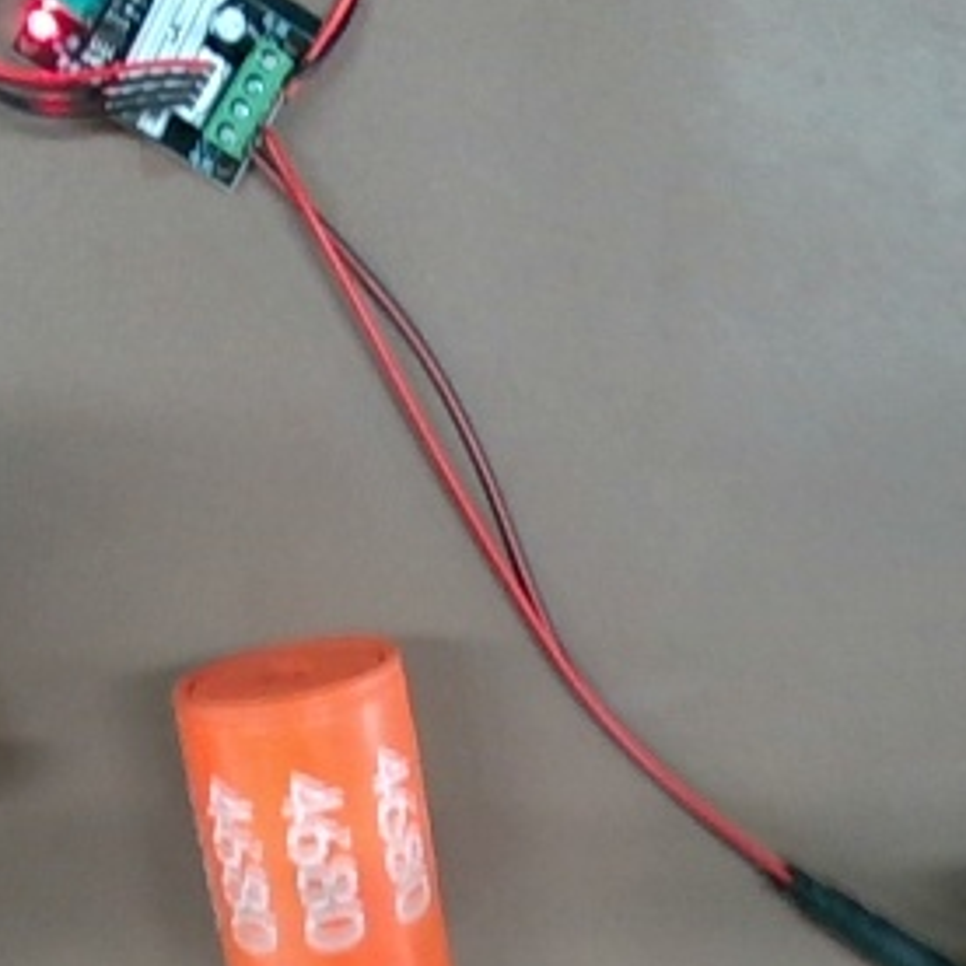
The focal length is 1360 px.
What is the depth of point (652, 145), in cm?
26.5
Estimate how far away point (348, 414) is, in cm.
27.9
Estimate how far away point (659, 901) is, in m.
0.30
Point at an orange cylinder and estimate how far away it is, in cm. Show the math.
Position in the image: (299, 733)
Edges: (210, 883), (430, 844)
Size in pixels = sqrt((430 - 210)^2 + (883 - 844)^2) = 223 px
Physical size: about 4.4 cm
Distance = focal length * physical size / size in pixels = 1360 * 4.4 / 223 = 26.8 cm
